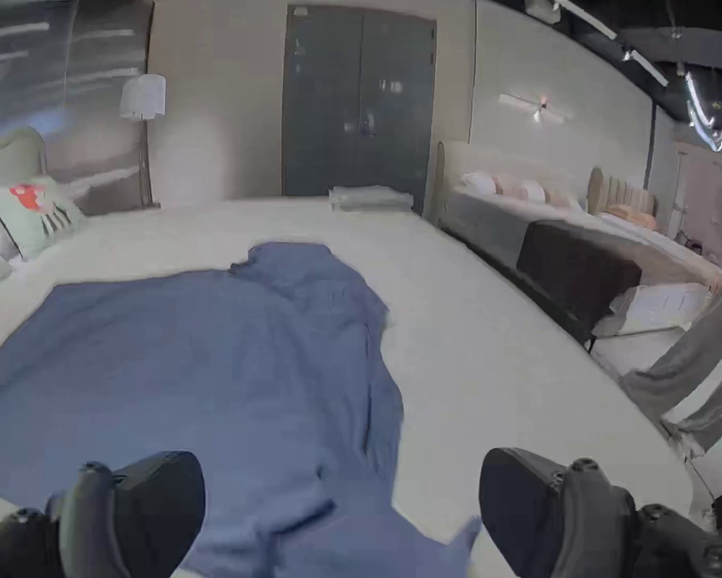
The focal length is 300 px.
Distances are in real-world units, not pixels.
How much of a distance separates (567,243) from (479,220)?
0.953 m

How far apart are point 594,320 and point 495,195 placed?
63.52 inches

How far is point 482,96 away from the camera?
2588 millimetres

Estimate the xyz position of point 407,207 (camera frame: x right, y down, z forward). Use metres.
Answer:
(0.173, -0.306, 1.095)

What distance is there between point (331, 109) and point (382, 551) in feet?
9.893

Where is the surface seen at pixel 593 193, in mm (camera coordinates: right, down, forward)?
(3132, -1342, 3136)

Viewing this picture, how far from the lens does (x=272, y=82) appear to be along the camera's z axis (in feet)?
7.452

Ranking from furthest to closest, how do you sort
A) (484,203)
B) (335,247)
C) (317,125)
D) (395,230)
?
(317,125), (484,203), (395,230), (335,247)

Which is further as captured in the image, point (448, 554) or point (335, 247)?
point (335, 247)

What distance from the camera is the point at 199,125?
2.299 m

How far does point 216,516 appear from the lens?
0.485 feet

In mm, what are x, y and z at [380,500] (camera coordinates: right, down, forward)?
(16, 152, 180)

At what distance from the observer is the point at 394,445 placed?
0.229 m

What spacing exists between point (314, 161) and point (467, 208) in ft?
4.812

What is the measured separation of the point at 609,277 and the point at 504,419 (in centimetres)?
127.6

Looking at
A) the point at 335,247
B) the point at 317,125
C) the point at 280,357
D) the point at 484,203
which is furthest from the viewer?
the point at 317,125

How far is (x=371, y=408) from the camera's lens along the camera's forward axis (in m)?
0.259

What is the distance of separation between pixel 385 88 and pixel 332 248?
259.7 cm

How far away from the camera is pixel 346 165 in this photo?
2758 mm

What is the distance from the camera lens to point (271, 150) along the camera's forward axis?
255.2 cm

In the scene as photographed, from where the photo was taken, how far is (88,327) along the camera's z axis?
0.326m

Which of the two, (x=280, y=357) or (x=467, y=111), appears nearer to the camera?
(x=280, y=357)

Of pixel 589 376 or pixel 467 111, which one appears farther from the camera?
pixel 467 111
